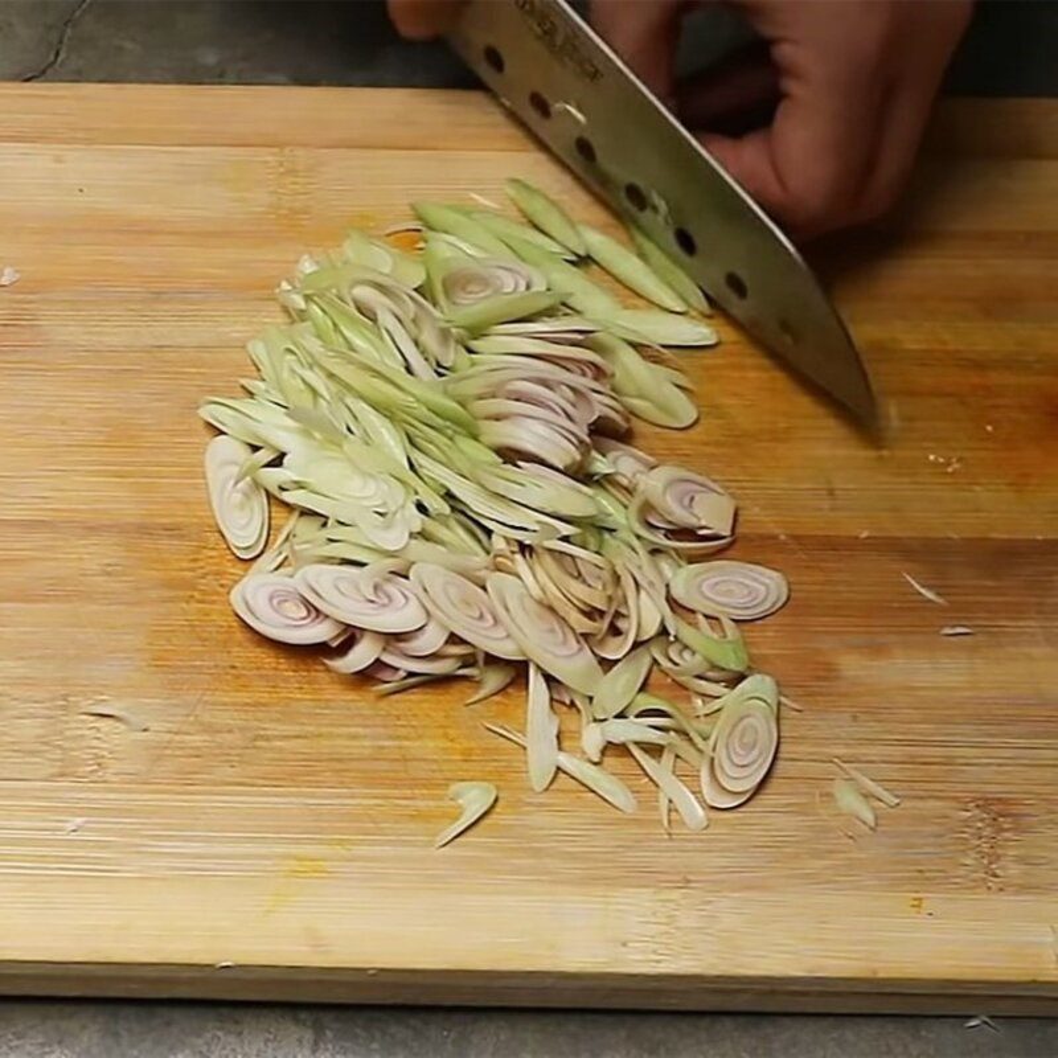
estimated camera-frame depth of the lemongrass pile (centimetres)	61.8
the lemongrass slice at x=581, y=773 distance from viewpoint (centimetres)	59.2
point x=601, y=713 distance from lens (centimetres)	59.7
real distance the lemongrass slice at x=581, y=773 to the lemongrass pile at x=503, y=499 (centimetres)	7.2
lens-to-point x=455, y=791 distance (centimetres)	58.8
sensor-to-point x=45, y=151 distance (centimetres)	68.3
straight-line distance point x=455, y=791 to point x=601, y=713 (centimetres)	4.0
